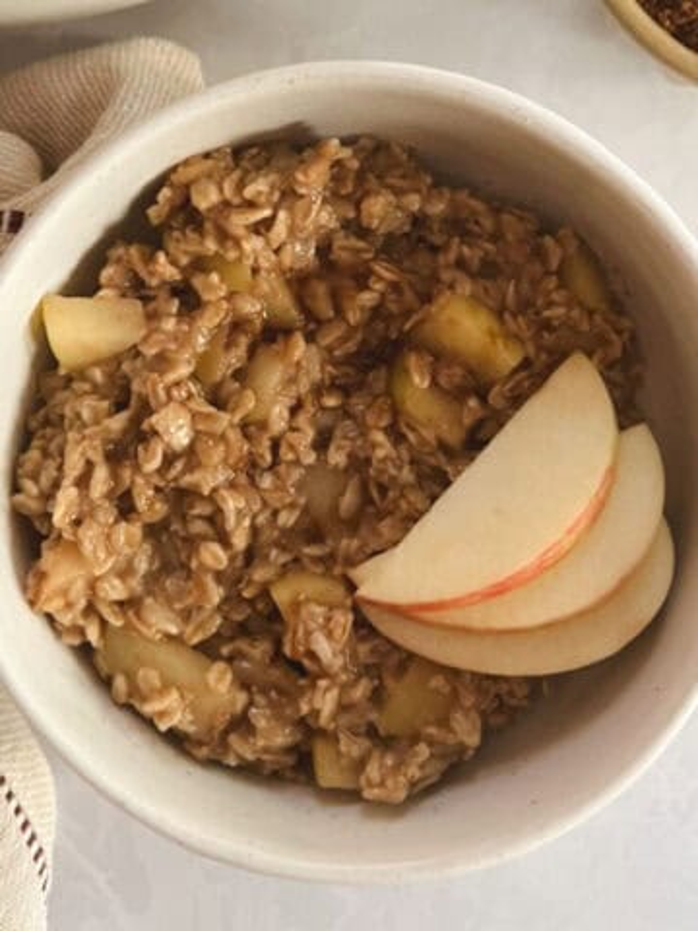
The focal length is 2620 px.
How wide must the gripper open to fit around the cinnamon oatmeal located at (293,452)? 133 millimeters
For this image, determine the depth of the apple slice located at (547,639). 534 millimeters
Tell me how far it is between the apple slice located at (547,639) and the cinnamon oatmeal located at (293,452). 65 millimeters
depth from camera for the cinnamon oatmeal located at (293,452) 541 millimeters
